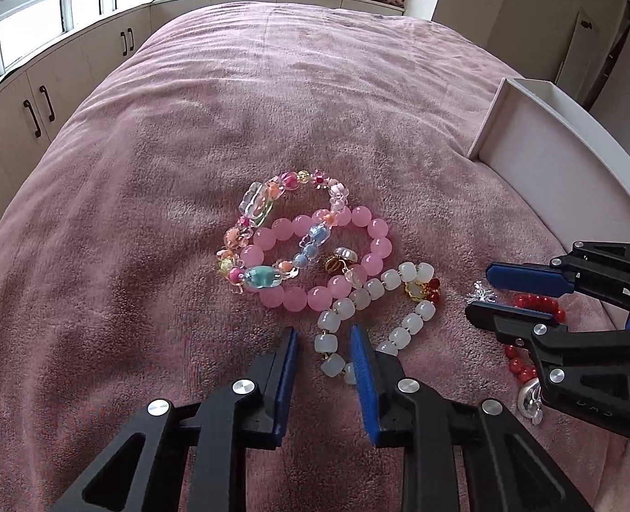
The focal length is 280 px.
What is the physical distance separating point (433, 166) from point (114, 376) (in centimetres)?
24.4

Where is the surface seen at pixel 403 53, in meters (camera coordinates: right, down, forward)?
(0.150, -0.352, 0.373)

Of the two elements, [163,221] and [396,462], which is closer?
[396,462]

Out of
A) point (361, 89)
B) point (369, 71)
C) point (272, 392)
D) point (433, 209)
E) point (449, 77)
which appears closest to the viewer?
point (272, 392)

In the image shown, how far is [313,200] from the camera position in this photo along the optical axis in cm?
15.9

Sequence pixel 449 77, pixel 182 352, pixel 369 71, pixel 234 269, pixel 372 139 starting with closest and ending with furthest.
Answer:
pixel 182 352 → pixel 234 269 → pixel 372 139 → pixel 369 71 → pixel 449 77

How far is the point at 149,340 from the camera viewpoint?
0.334ft

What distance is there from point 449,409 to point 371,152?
17.4 centimetres

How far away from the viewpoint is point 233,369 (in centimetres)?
10.5

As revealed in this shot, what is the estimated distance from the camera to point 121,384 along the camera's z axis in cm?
8.8

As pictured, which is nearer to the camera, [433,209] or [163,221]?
[163,221]

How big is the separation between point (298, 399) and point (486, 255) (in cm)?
14.6

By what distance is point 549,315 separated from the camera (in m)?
0.10

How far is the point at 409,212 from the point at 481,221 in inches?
2.34

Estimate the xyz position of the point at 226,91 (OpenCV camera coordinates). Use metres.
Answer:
(-0.078, -0.144, 0.206)

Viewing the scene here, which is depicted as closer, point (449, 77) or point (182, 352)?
point (182, 352)

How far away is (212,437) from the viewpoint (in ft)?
0.18

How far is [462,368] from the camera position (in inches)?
4.70

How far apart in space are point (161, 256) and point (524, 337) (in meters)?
0.18

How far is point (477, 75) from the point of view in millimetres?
365

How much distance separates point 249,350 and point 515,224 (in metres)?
0.22

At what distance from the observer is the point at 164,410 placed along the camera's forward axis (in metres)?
0.06

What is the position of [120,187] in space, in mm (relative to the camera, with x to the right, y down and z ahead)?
(-119, -42, 137)
